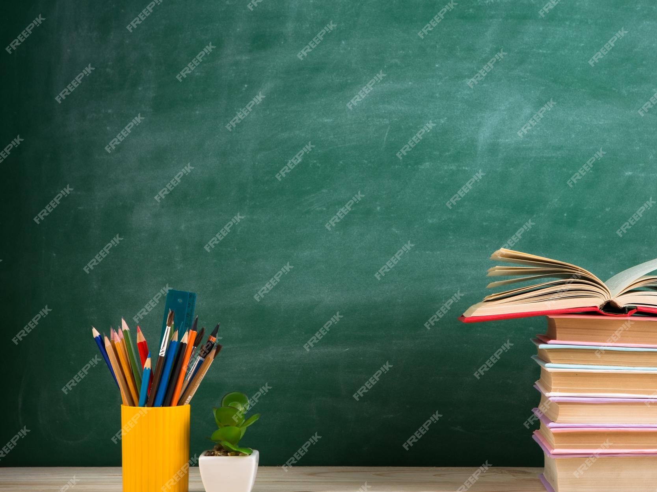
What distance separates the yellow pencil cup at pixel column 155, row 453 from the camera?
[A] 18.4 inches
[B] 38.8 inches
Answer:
B
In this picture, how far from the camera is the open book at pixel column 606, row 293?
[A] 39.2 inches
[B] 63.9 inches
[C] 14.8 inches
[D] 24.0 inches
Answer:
A
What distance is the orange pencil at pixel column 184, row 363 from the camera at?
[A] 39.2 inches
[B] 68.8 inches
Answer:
A
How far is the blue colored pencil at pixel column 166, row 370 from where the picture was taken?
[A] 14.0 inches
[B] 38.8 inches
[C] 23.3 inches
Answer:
B
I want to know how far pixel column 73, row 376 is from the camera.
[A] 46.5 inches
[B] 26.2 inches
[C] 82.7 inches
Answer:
A
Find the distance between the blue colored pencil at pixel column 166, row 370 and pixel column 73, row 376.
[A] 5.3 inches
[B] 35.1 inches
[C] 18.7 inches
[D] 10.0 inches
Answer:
D
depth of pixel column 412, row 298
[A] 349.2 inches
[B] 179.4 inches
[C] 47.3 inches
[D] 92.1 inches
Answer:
C
